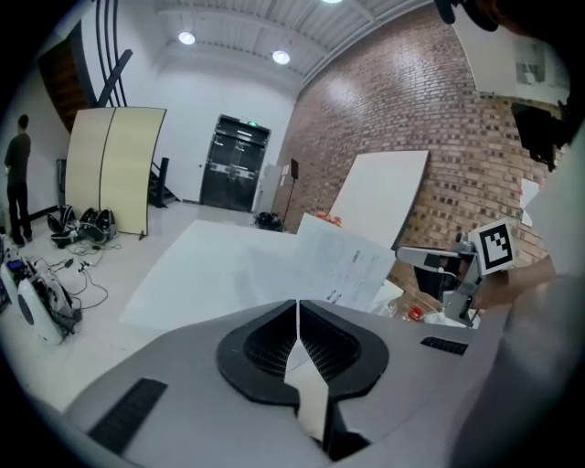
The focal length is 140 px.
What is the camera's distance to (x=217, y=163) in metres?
4.185

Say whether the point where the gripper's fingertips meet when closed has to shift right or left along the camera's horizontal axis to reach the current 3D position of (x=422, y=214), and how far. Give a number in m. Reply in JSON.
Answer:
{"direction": "right", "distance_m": 1.086}

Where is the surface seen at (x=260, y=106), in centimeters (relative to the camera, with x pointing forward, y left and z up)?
(395.6, 126.7, 462.7)

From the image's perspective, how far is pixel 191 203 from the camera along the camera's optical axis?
13.696 ft

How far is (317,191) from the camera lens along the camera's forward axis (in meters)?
2.398

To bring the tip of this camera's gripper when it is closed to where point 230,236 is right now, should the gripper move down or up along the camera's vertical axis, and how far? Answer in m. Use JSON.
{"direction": "up", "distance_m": 0.036}

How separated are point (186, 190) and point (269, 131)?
3.696 meters

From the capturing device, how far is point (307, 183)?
8.985 ft

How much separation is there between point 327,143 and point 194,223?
2578 millimetres

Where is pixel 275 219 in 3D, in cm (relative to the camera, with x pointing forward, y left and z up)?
(366.6, 53.3, 33.3)

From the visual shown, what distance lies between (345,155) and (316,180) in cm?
73.4

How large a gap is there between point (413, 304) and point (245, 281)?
1364 mm

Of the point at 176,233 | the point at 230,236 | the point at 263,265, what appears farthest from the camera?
the point at 176,233

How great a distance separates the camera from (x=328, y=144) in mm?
2243

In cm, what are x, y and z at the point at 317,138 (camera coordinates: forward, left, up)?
(260.5, -47.3, 200.7)

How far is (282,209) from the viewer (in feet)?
12.212

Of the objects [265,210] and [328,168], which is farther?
[265,210]

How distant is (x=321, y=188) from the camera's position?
7.564ft

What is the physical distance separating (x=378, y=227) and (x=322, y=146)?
2116 millimetres

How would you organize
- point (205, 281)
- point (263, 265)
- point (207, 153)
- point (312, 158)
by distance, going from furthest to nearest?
1. point (207, 153)
2. point (312, 158)
3. point (263, 265)
4. point (205, 281)

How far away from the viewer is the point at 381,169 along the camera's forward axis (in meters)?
1.223

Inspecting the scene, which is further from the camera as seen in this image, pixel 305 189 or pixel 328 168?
pixel 305 189

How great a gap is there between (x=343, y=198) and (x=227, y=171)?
14.906 feet

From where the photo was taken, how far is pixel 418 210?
3.194 ft

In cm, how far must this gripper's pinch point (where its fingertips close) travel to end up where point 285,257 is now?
40.5

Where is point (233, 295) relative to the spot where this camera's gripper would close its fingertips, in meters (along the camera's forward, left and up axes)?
(0.149, 0.137, -0.079)
